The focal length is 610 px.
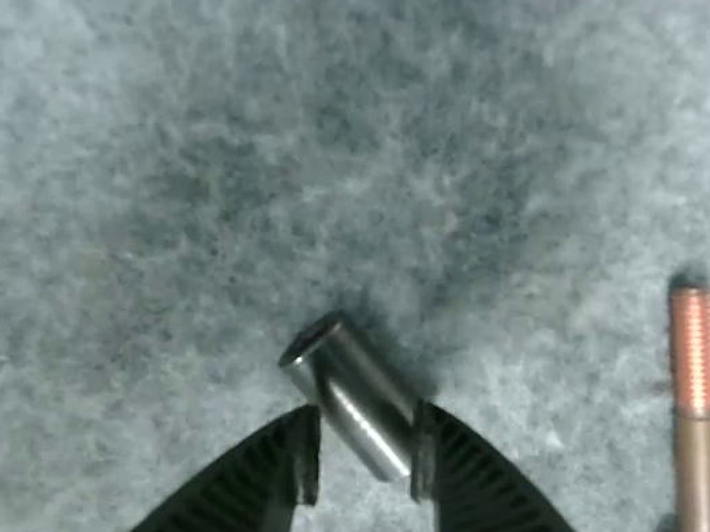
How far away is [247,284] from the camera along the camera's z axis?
0.144 meters

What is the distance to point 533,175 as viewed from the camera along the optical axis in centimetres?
13.8

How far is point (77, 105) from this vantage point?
13.6 cm

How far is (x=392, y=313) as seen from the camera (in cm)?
14.5

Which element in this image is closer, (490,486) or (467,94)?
(490,486)

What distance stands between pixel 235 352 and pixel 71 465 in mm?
52

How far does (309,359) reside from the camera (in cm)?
12.4

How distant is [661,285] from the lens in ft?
0.467

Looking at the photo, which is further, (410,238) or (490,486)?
(410,238)

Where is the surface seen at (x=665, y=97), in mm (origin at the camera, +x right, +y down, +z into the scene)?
(67, -36, 134)

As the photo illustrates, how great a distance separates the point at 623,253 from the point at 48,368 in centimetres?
13.8

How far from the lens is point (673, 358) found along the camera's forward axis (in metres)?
0.142

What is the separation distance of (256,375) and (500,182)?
73mm

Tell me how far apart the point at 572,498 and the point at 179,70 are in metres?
0.138

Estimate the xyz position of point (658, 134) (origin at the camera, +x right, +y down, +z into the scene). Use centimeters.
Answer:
(6.7, -2.9, 13.6)

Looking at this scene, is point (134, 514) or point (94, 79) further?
point (134, 514)

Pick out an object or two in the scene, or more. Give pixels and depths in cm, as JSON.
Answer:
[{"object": "copper bolt", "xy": [695, 435], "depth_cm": 13.7}, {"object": "short dark sleeve", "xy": [354, 394], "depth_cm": 12.3}]

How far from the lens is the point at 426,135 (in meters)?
0.136
